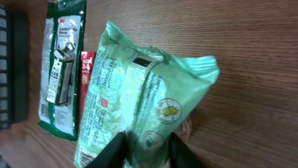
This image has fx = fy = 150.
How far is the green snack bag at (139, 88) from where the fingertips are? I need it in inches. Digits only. 1.4
